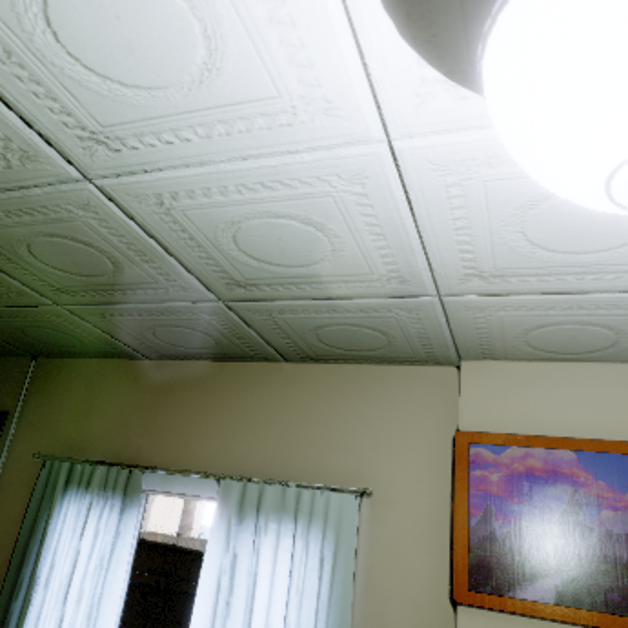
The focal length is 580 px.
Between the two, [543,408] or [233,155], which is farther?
[543,408]

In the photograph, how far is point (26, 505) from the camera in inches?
146

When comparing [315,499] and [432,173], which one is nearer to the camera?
[432,173]

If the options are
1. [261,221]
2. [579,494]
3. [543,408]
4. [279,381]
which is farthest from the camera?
[279,381]

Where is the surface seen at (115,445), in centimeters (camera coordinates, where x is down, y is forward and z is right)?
(83, 369, -128)

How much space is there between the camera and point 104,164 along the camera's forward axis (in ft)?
5.82

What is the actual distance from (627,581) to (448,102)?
2139mm

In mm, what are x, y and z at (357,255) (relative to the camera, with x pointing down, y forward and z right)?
(-221, 2156, 154)

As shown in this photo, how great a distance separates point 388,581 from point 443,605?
0.87 ft

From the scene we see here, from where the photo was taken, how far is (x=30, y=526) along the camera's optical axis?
359cm

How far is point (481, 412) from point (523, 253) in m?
1.18

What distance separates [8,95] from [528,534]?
8.58 feet

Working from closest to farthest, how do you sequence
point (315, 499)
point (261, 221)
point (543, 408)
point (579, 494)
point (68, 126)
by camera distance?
point (68, 126)
point (261, 221)
point (579, 494)
point (543, 408)
point (315, 499)

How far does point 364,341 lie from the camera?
3.01 metres

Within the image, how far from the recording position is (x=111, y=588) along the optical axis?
3.26 meters

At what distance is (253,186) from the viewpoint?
71.0 inches

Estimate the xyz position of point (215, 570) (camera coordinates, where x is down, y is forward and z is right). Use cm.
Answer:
(135, 312, -53)

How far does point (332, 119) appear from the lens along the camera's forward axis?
1.48m

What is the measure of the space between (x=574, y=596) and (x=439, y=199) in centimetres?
182

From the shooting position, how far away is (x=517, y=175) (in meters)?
1.62

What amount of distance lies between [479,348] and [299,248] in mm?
1215

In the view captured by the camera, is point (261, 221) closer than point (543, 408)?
Yes

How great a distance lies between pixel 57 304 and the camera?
3063 millimetres
